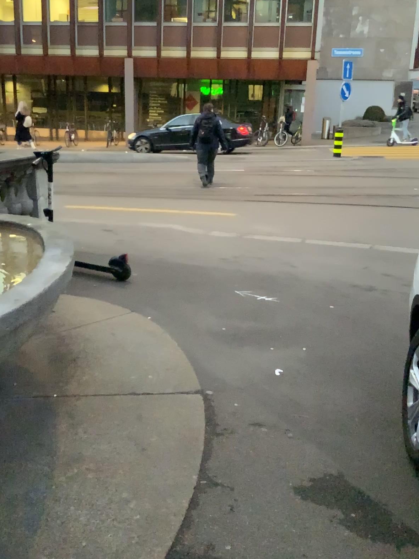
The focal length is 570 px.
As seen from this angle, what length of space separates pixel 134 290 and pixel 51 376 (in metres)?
1.65

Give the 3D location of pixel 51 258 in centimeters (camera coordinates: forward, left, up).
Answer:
(284, 80, 10)

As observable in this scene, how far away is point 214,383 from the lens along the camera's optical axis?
3.34 metres

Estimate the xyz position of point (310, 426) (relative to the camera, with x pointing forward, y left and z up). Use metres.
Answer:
(2.94, -0.51, -0.74)

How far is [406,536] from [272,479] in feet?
1.84

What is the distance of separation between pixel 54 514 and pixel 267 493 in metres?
0.87

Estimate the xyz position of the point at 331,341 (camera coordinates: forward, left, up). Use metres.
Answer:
(3.93, -0.83, -0.42)

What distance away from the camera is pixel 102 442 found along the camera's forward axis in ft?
8.89

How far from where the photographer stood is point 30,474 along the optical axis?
245 centimetres

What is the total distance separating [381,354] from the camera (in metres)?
3.73

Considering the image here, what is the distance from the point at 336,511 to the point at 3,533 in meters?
1.29

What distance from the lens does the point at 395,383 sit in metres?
3.36

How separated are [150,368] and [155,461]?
0.95 m

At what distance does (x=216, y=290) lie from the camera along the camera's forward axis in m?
4.91

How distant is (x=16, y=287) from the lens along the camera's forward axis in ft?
7.78

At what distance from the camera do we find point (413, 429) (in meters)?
2.69

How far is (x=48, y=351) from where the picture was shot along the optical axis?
3.60m
